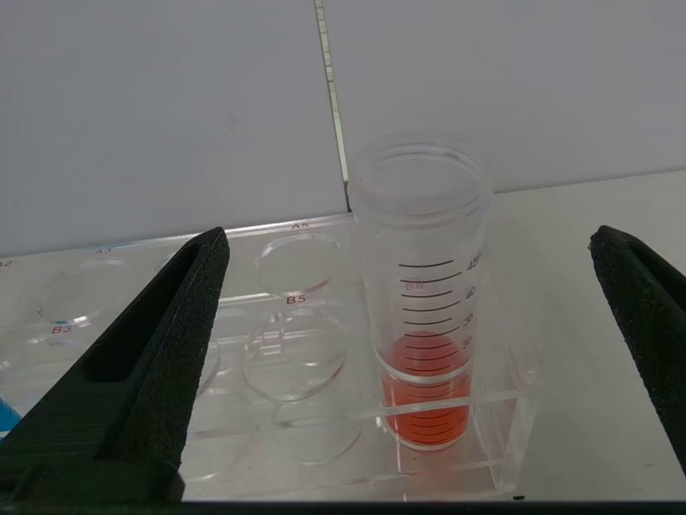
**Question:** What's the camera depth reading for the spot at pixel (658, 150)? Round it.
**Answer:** 11 inches

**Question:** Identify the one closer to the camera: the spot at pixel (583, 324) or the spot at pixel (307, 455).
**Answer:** the spot at pixel (307, 455)

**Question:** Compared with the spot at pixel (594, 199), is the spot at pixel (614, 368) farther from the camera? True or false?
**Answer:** false

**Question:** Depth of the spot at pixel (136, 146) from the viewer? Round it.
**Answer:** 10 inches

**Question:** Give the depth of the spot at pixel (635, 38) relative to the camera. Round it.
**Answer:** 9 inches

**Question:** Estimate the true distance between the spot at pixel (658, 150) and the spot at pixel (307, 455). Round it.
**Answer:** 11 inches

